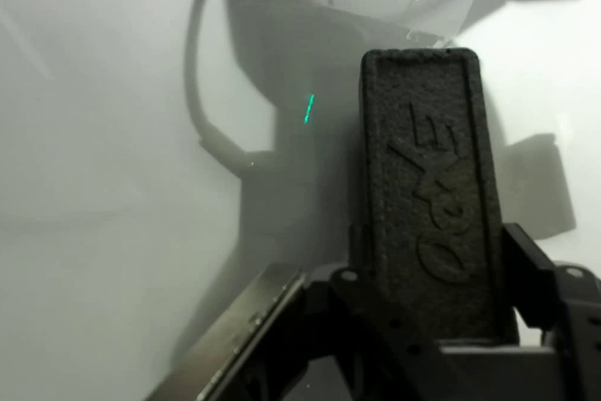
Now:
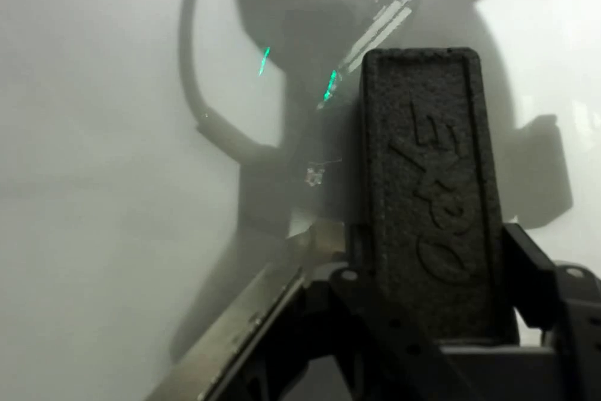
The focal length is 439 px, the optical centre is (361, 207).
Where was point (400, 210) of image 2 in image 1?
moved
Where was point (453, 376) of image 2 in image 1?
on the gripper
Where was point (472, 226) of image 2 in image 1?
moved
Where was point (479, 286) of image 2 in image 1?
moved
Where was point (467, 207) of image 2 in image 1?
moved
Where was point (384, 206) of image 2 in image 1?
moved
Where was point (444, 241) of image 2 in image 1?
moved
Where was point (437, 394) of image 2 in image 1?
on the gripper
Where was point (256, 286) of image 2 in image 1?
on the gripper
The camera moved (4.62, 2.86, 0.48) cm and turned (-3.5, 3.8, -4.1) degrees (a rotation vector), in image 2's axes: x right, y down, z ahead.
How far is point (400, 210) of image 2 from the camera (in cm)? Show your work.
Match in image 1: it moved, so can't triangulate
Depth ≈ 15.3 cm
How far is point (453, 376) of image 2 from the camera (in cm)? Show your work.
Match in image 1: it moves with the camera, so can't triangulate
Depth ≈ 7.8 cm
